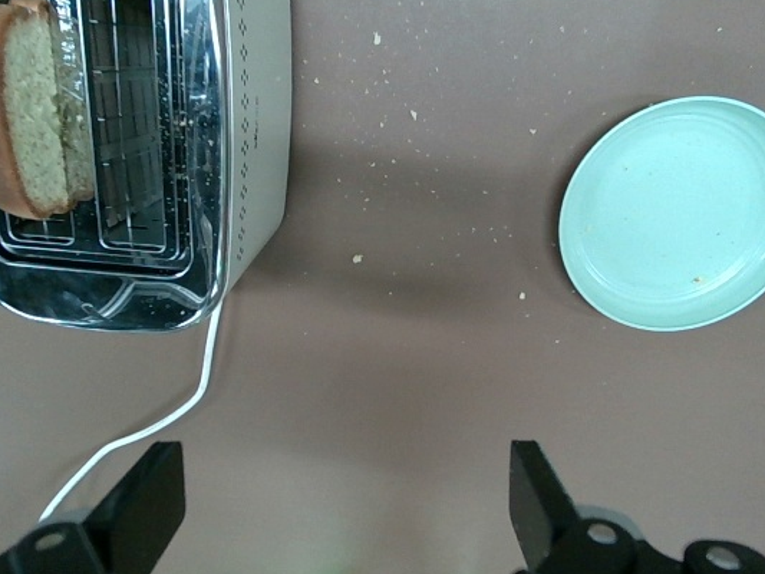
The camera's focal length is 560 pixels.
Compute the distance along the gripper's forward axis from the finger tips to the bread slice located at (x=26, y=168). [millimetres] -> 101mm
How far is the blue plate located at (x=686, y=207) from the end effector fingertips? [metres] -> 0.409m
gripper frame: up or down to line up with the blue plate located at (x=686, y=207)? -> up
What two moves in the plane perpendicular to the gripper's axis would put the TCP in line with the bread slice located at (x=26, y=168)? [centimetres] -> 15.6cm to the left and 8.8cm up
